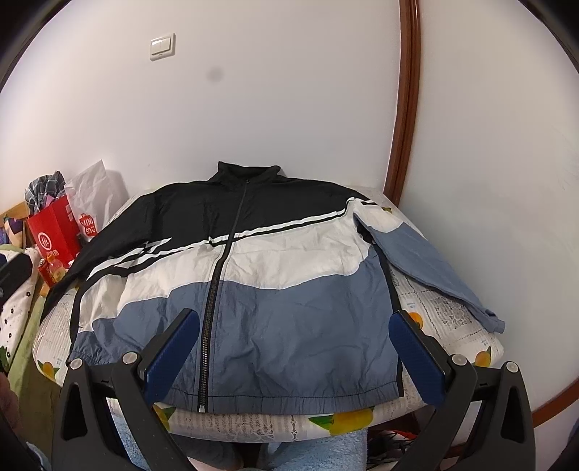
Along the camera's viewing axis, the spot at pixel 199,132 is 61 cm out.
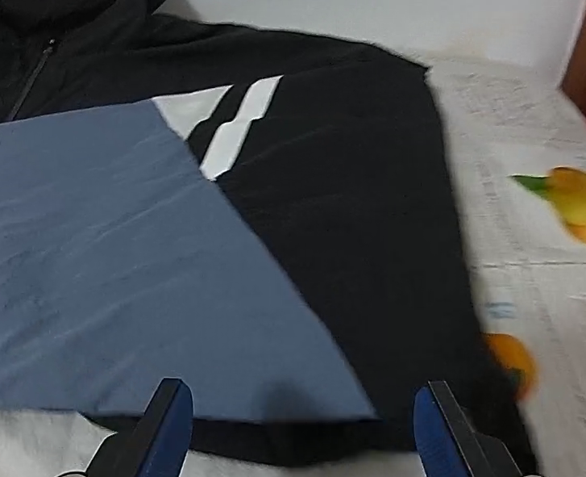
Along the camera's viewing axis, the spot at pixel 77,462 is 16 cm out.
